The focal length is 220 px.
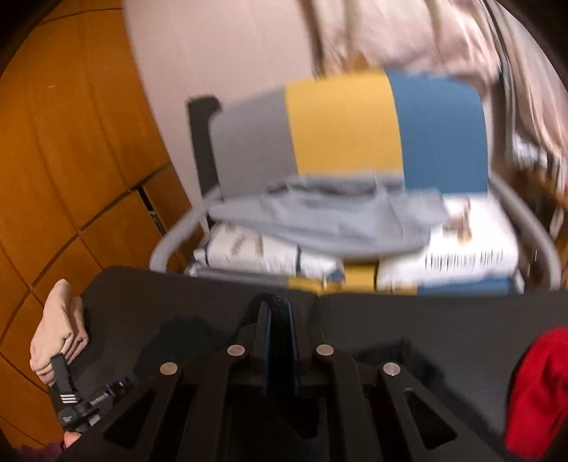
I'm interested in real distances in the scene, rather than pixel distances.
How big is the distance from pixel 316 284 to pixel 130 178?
1.11 m

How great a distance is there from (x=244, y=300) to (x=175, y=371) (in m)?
0.33

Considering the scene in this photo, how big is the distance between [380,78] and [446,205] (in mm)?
489

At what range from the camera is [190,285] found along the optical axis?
466mm

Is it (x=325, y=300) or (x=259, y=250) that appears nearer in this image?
(x=325, y=300)

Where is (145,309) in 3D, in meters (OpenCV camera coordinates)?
(-0.321, 0.147, 0.436)

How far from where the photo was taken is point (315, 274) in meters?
0.59

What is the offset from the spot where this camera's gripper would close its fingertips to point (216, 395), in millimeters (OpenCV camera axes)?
(-21, 10, -74)

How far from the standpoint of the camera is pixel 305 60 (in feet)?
2.30

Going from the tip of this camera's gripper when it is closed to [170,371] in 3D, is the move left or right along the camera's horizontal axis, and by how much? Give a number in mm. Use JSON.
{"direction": "left", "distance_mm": 42}

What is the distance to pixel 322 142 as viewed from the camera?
0.71 m

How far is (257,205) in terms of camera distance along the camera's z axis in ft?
2.49

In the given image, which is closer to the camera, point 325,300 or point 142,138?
point 325,300

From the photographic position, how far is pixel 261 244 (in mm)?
674

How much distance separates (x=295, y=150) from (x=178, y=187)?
0.95 metres

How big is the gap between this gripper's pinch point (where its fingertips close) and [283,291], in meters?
0.26

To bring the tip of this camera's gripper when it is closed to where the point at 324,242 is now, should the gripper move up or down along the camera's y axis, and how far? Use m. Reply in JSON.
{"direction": "up", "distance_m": 0.050}

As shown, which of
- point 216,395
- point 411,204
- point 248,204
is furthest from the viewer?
point 248,204

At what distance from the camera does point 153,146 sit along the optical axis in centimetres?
108.6

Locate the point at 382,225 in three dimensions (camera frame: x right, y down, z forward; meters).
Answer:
(0.282, -0.059, 0.553)

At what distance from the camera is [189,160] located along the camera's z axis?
1236 mm

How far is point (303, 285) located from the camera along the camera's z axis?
0.60 m

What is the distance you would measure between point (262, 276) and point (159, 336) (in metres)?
0.35

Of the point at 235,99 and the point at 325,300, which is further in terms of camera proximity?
the point at 235,99

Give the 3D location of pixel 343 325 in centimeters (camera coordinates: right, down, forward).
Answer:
(9.4, 11.6, 30.3)

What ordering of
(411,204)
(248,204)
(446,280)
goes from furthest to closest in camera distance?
(248,204) → (411,204) → (446,280)

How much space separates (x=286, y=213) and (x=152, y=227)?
2.954 feet
